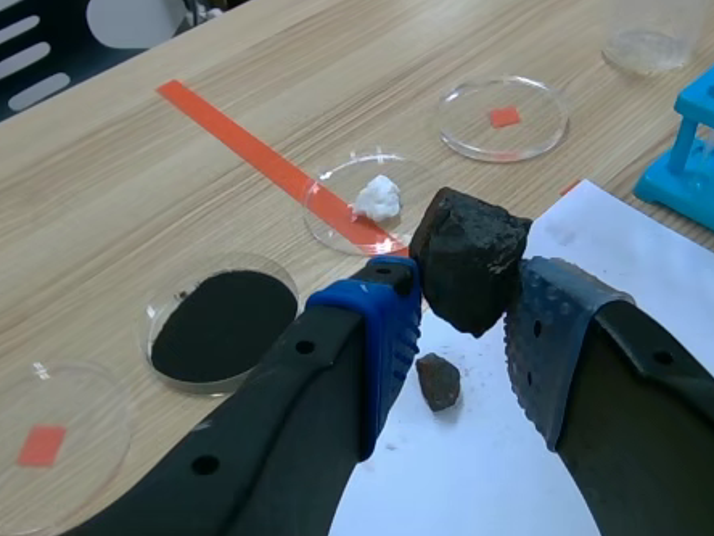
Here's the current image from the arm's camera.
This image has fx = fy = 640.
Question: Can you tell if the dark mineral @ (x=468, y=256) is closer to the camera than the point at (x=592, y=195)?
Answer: Yes

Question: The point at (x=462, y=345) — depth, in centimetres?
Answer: 32.6cm

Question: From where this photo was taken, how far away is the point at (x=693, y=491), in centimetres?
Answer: 8.4cm

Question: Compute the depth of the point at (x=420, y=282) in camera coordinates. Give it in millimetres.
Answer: 148mm

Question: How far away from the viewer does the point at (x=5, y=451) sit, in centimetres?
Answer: 32.0cm

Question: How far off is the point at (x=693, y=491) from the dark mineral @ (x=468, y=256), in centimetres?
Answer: 6.8cm

